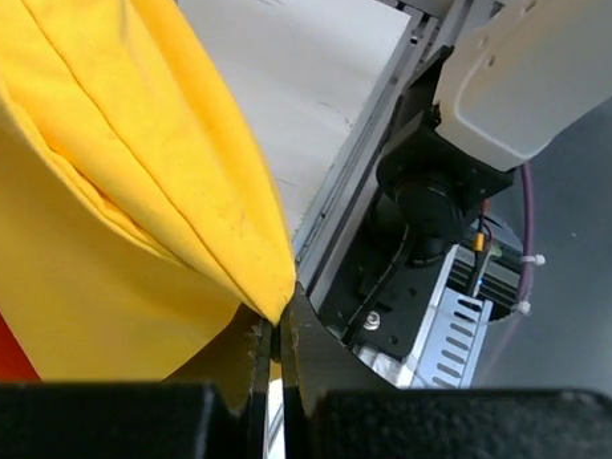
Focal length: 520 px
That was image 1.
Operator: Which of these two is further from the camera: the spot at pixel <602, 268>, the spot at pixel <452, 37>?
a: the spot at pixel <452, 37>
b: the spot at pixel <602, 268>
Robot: a
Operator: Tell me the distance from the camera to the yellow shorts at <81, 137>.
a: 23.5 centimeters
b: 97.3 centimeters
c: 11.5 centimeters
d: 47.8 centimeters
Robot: c
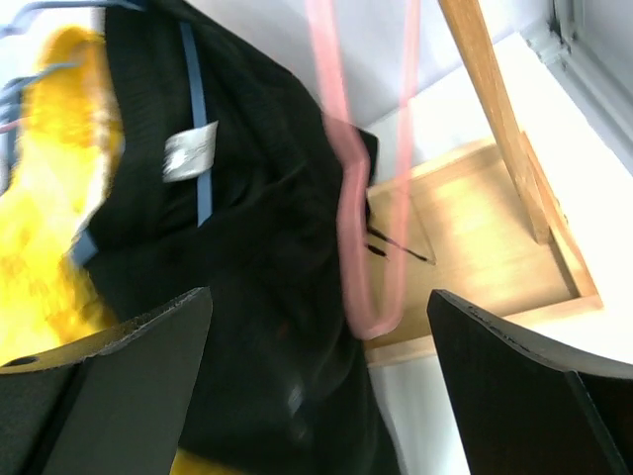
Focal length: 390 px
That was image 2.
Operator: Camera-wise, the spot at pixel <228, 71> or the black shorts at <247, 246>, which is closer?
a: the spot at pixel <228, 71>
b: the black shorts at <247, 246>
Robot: b
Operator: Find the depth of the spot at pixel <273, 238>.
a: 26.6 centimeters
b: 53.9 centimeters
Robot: a
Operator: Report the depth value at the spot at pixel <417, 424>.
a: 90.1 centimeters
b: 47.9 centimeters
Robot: b
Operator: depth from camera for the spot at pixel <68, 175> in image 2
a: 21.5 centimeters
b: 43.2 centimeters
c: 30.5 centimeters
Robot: c
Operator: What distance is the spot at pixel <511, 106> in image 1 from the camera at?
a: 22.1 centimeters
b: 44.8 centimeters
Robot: a
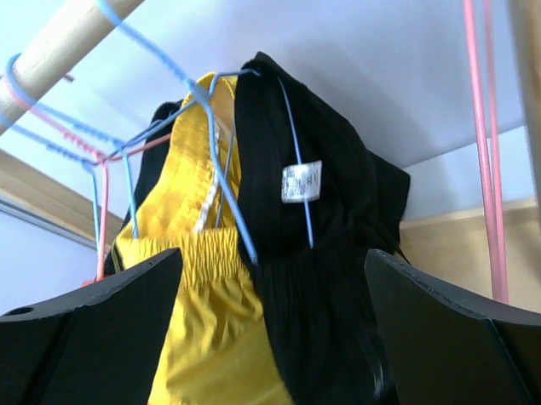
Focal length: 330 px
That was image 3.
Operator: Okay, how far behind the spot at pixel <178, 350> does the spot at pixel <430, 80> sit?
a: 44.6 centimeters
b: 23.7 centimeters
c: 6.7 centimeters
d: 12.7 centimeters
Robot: b
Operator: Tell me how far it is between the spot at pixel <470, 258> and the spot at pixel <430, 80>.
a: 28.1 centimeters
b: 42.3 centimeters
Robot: a
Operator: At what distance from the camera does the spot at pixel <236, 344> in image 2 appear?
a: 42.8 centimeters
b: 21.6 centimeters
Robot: b
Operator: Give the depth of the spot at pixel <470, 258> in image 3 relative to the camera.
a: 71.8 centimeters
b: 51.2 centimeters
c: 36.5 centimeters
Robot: b
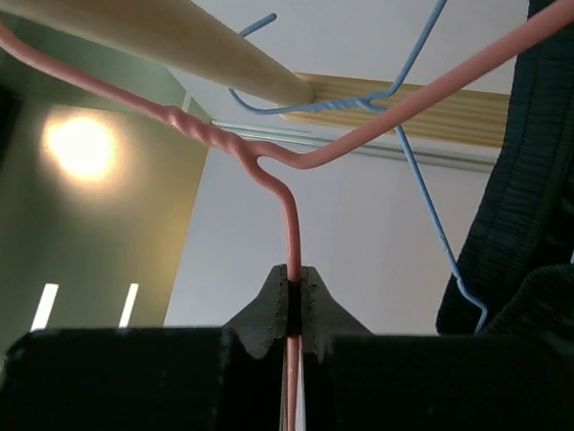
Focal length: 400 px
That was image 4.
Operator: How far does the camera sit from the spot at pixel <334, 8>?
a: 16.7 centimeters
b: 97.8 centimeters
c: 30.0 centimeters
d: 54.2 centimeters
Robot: d
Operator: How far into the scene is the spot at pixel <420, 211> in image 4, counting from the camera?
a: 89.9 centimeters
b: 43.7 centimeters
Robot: a
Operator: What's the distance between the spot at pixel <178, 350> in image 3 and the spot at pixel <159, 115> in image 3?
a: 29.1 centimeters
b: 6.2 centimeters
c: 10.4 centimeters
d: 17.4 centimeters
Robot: a
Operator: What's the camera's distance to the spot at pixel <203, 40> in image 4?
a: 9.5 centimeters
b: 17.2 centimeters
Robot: b
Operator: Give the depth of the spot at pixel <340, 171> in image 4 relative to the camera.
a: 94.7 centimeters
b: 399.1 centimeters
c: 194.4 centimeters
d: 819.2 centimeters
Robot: a
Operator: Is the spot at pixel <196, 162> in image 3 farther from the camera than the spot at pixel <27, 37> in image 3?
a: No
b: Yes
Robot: a
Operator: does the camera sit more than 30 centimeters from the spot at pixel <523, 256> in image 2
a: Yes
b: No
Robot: a
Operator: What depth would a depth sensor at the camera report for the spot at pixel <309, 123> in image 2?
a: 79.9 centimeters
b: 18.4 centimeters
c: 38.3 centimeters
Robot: c
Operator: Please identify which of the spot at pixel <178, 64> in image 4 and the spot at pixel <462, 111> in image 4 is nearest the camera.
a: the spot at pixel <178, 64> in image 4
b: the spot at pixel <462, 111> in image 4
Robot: a
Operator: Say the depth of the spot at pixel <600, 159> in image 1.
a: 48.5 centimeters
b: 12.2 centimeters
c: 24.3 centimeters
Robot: a
